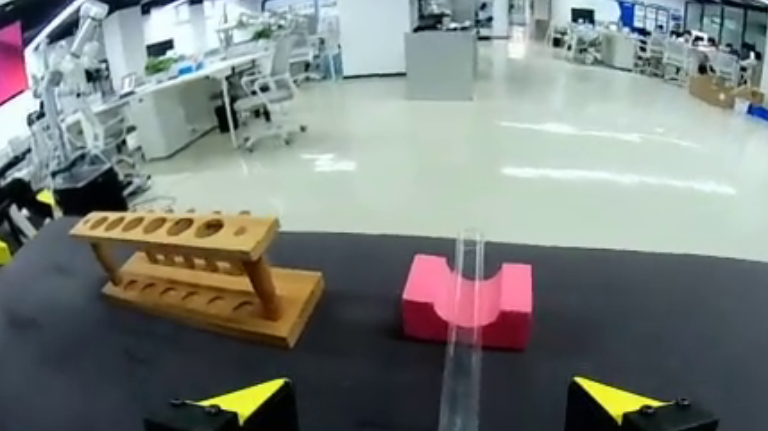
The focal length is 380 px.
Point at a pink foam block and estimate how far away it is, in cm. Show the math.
Location: (491, 313)
Opposite edges: (403, 295), (531, 308)
Size in the image = sqrt((531 - 403)^2 + (308 - 295)^2) = 129 px
Real size: about 7.7 cm
Distance = focal length * real size / size in the image = 380 * 7.7 / 129 = 22.7 cm
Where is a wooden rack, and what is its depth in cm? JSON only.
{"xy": [197, 272], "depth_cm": 28.1}
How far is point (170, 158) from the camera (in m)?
2.964
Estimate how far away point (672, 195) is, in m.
2.159
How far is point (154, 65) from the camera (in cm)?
295.7
